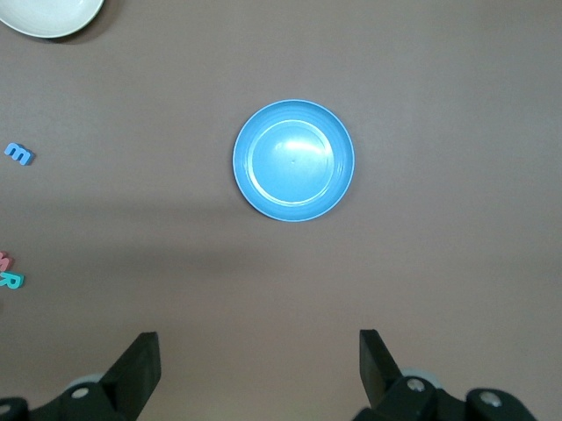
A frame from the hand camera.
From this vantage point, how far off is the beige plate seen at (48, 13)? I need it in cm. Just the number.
52.3

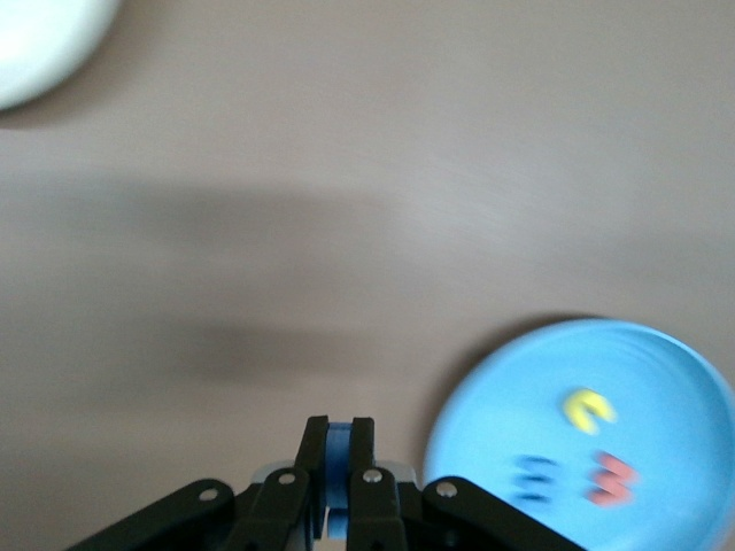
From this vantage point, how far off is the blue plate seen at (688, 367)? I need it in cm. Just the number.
27.0

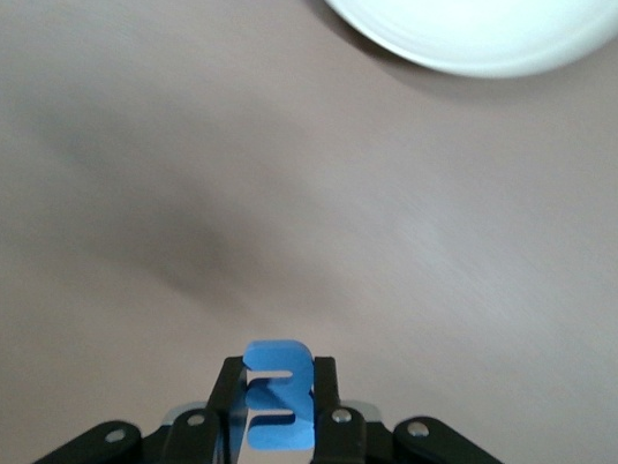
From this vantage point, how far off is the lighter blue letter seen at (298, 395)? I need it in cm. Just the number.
14.9

